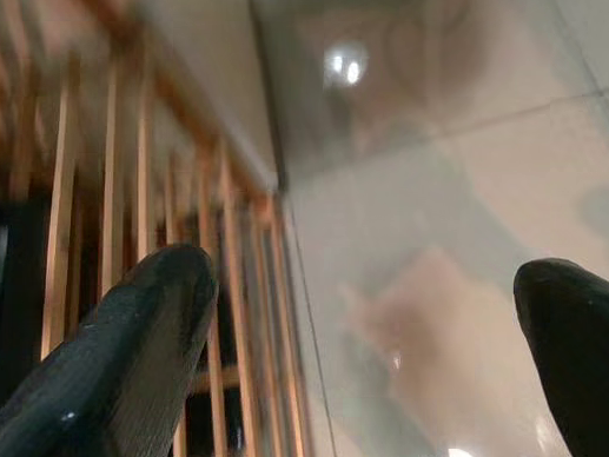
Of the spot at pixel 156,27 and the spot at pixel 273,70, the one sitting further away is the spot at pixel 273,70.
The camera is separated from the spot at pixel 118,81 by 432 mm.
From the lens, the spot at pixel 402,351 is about 697 mm away.
